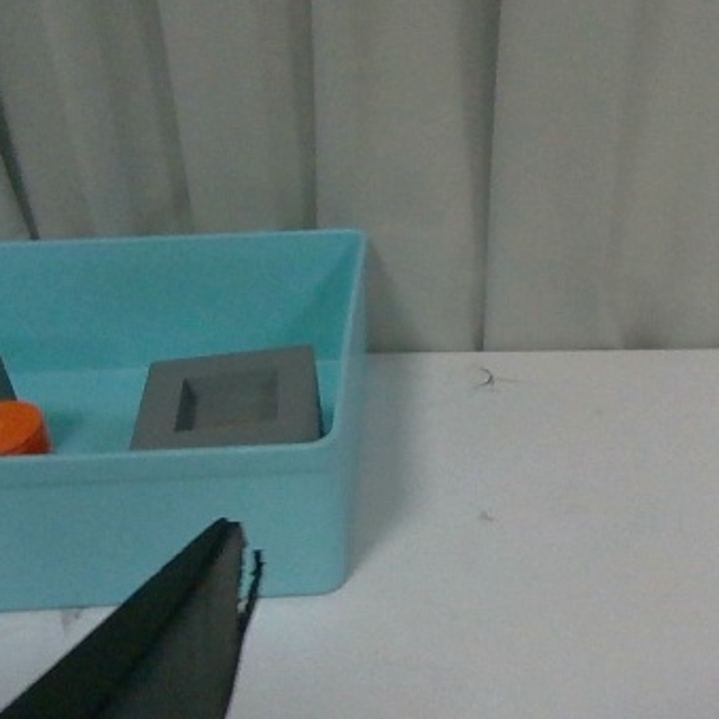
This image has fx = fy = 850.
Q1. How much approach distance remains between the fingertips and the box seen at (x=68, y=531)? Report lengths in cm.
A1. Around 21.3 centimetres to go.

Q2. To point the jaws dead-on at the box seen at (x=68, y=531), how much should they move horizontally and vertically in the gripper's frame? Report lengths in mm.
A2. Move 194 millimetres left and 201 millimetres down.

